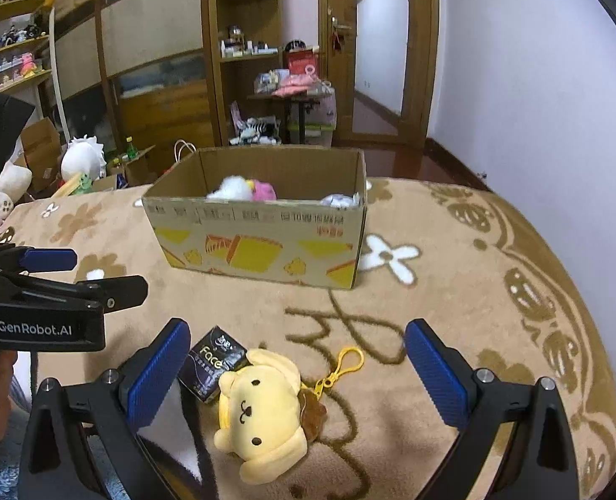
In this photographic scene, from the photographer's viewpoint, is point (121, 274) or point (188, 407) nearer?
point (188, 407)

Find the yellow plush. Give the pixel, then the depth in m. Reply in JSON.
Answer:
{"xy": [263, 409], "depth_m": 0.155}

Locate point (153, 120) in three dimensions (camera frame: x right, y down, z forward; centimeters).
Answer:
(-91.0, -77.4, 120.7)

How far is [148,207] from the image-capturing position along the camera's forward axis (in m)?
0.249

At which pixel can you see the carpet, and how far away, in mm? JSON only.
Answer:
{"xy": [446, 304], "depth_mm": 262}

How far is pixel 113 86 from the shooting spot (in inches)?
38.28

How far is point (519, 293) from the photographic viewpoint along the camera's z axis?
26.2cm

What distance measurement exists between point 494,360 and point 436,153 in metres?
2.039

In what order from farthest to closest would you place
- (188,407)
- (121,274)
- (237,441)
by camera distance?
(121,274) → (188,407) → (237,441)

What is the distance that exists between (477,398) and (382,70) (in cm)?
210.1

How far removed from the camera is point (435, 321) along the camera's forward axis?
0.248 m

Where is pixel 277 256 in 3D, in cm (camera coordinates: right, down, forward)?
(-3.1, 0.6, 26.9)

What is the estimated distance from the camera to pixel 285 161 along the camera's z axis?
0.342 m

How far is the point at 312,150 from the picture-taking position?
12.82 inches

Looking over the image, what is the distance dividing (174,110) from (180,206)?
1370 mm

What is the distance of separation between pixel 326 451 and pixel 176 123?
159.8 centimetres

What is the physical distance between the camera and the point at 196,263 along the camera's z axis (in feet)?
0.984

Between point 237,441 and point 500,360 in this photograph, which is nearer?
point 237,441

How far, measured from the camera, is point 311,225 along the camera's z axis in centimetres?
23.4

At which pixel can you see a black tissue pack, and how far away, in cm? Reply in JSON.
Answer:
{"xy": [211, 363], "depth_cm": 20.1}

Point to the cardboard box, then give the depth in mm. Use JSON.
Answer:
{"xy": [256, 245], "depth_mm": 262}
